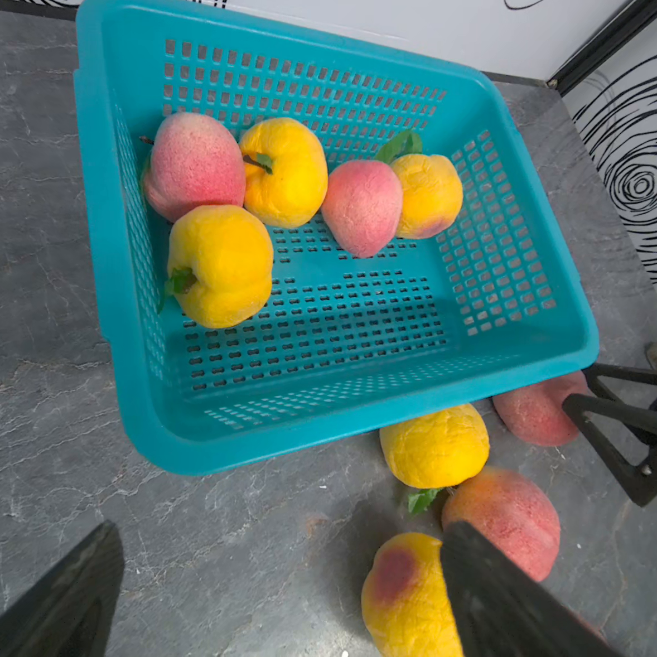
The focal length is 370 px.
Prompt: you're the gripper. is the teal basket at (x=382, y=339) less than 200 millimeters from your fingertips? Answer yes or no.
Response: no

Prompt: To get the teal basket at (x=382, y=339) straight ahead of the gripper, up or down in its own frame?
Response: down

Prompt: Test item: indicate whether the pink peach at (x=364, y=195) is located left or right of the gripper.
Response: right

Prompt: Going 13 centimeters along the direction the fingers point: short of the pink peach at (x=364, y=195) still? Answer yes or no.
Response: yes

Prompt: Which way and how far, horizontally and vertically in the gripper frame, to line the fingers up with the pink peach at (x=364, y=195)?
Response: 66 millimeters to the right, 41 millimeters up

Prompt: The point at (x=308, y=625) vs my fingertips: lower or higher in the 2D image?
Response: lower

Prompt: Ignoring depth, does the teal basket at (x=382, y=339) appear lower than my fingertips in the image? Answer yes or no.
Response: no

